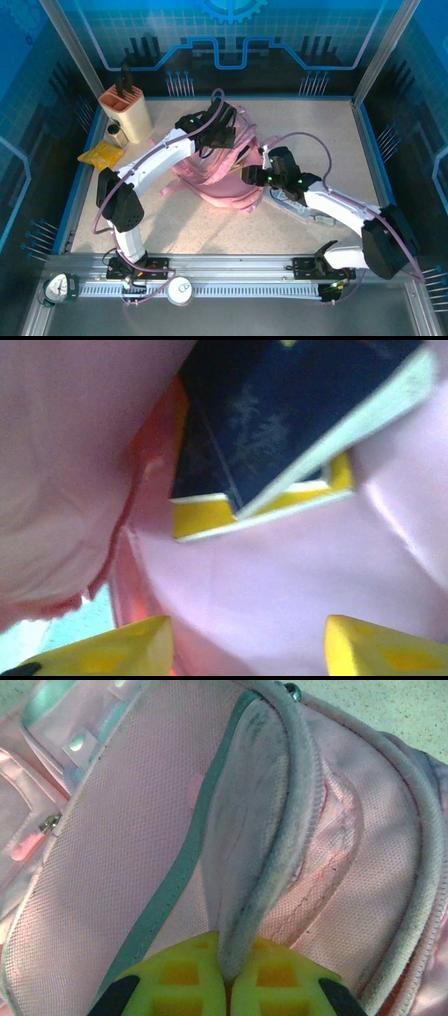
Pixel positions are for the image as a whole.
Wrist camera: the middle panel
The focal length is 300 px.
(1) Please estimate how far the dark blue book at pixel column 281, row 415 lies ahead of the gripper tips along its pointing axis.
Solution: ~5.0 in
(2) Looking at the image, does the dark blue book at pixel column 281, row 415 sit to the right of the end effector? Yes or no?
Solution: Yes
